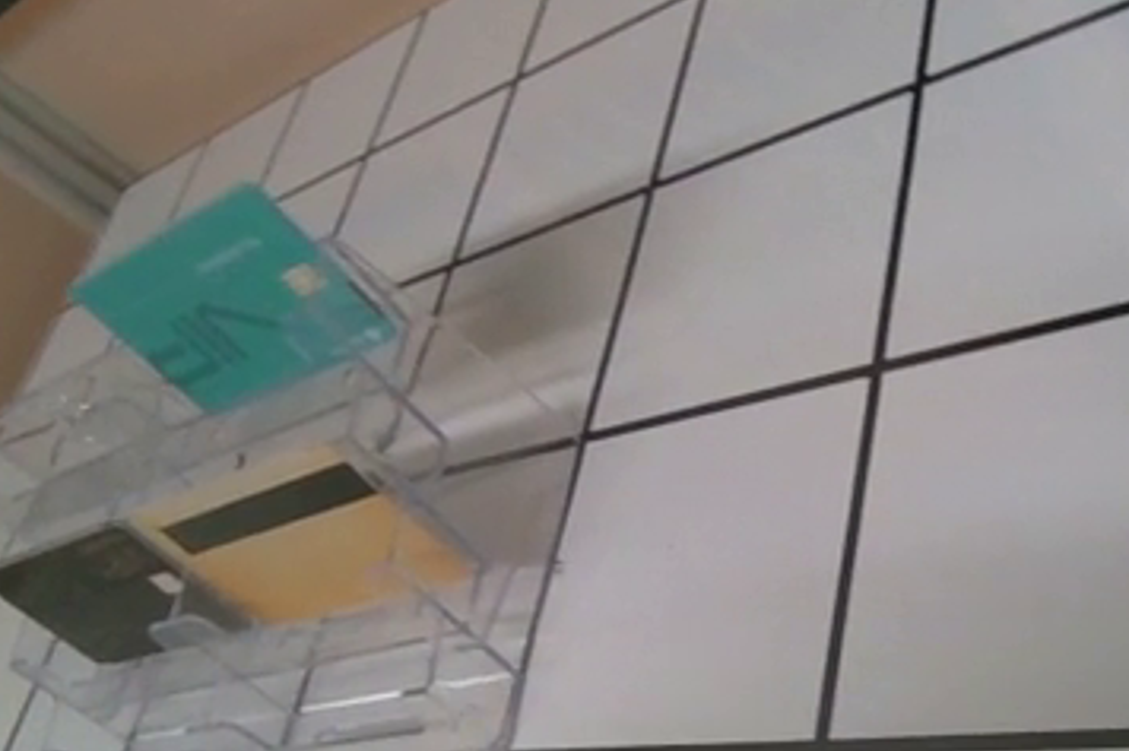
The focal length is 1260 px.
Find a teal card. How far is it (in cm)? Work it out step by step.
Location: (236, 302)
Edge pixels: (160, 231), (308, 379)
Size in the image = √((308 − 160)² + (379 − 231)²) = 209 px
Actual size ≈ 5.3 cm
Depth = focal length × actual size ÷ size in the image = 1260 × 5.3 ÷ 209 = 32.0 cm
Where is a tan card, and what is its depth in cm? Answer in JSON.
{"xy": [299, 549], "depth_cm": 34.3}
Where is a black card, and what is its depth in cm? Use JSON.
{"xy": [77, 587], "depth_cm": 39.6}
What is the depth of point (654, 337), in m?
0.377
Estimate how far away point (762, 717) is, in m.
0.283
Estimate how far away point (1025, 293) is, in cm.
29.5
